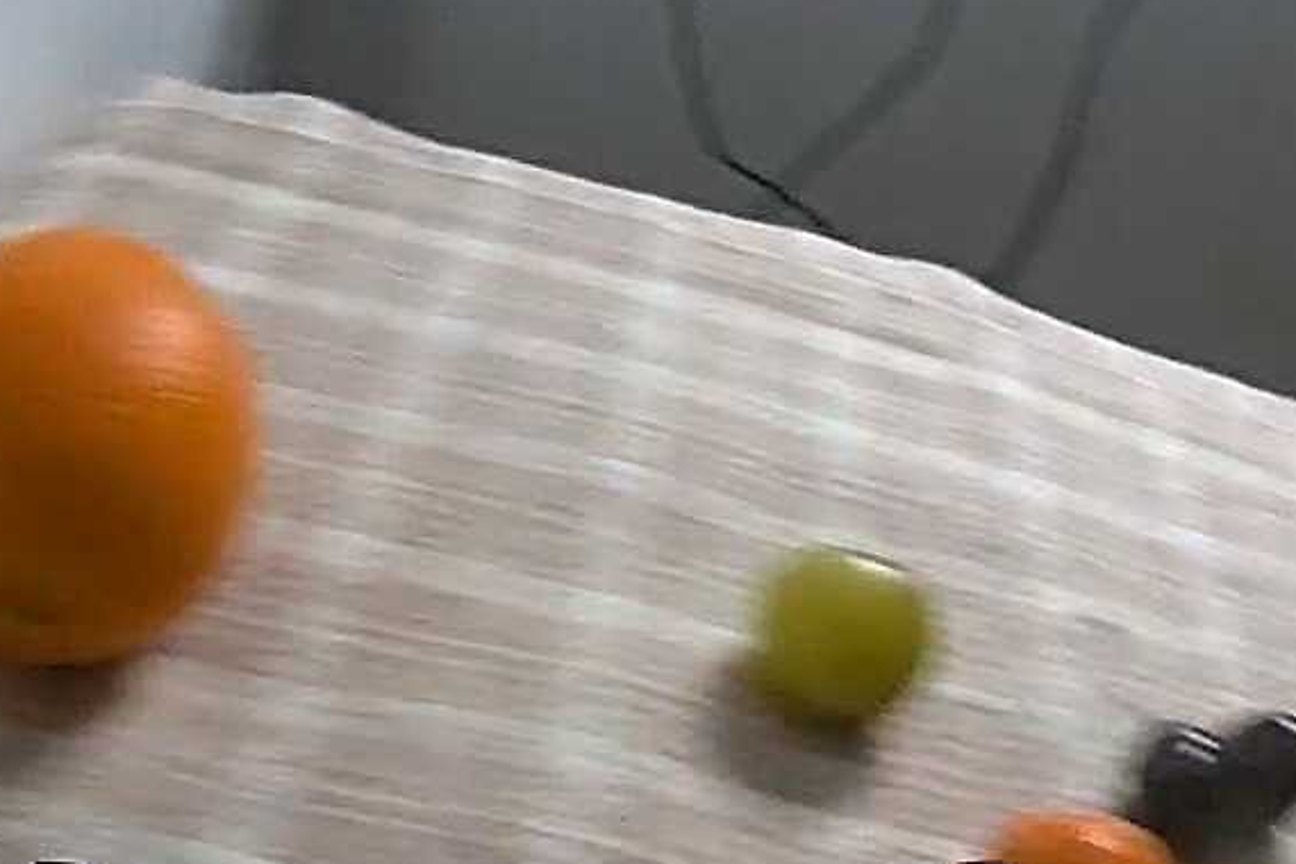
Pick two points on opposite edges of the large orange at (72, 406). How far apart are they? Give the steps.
Real size ≈ 7.0 cm
Edges: (62, 666), (80, 227)
Size in the image = √((80 - 62)² + (666 - 227)²) = 439 px
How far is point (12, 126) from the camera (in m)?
0.356
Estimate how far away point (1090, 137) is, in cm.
61.8
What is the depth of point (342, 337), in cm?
30.8
